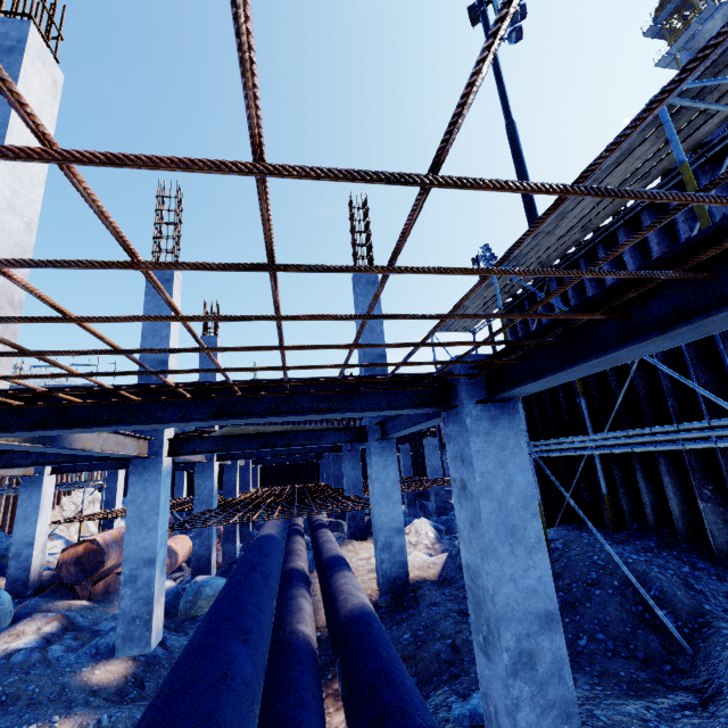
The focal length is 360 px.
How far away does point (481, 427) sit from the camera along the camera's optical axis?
3.64 metres

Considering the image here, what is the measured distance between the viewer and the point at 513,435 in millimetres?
3676

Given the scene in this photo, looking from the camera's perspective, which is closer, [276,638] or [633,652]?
[276,638]

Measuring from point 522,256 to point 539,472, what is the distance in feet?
17.9

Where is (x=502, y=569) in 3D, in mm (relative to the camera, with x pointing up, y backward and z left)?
(-1860, -3297, -1252)

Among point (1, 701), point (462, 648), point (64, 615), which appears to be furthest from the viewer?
point (64, 615)

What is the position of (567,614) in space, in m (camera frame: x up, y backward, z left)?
(-3.66, -5.31, -2.96)

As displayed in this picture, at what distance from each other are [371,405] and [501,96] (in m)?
12.9

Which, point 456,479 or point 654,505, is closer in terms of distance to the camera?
point 456,479

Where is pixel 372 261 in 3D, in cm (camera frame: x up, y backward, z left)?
(278, -982, -23)

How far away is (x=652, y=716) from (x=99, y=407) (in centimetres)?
602

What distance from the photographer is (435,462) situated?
18.7 metres

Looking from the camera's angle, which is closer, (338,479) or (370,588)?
(370,588)

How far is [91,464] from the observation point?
11883mm

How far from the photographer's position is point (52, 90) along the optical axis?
437 centimetres

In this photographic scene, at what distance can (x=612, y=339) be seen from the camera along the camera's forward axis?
7.41 feet

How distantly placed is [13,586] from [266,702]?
40.8 feet

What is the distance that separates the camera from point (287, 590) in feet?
18.6

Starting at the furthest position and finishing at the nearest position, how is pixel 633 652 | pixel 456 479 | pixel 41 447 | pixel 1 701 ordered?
pixel 1 701 > pixel 633 652 > pixel 41 447 > pixel 456 479

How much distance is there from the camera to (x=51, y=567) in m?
12.3

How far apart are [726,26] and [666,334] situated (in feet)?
4.80

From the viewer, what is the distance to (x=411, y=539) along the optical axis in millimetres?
13289

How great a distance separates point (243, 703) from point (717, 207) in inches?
310
